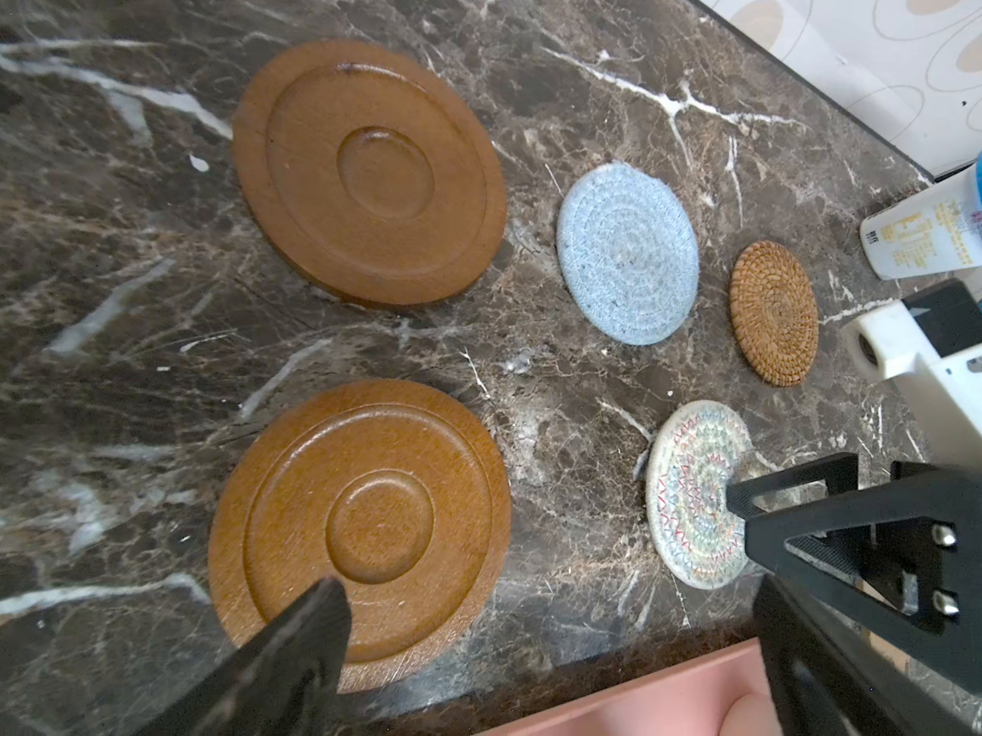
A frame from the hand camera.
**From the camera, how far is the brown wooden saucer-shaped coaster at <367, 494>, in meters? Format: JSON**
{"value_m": 0.165}

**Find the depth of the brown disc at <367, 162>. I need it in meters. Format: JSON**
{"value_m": 0.179}

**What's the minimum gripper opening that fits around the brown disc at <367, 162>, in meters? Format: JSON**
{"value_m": 0.107}

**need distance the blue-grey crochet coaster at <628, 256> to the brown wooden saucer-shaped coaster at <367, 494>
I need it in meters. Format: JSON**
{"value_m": 0.181}

